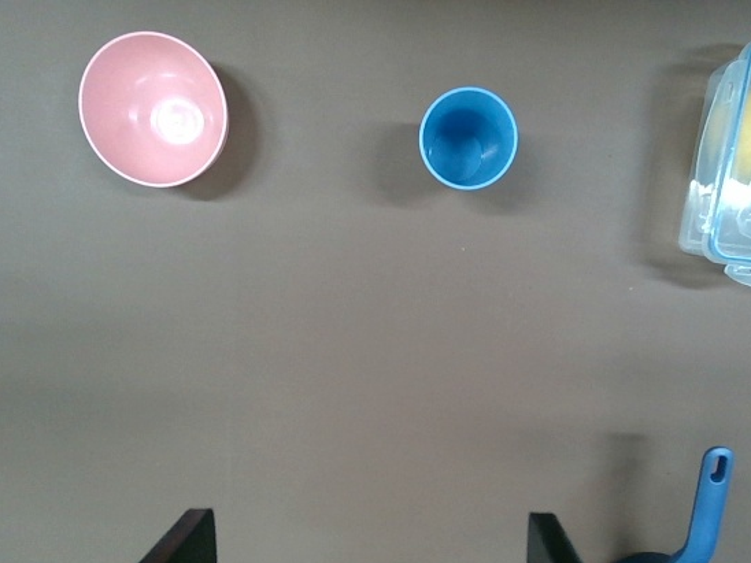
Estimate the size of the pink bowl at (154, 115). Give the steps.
Actual size ≈ 13.5 cm
Edges: (102, 160), (203, 59)
Size in the image = √((203 − 102)² + (160 − 59)²) = 143 px
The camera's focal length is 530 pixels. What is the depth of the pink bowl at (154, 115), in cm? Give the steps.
Distance = focal length × actual size / size in the image = 530 × 13.5 / 143 = 50.0 cm
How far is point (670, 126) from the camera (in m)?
0.546
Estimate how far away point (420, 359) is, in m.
0.589
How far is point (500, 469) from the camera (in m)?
0.616
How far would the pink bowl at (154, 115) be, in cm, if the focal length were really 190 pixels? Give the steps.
Distance = focal length × actual size / size in the image = 190 × 13.5 / 143 = 17.9 cm
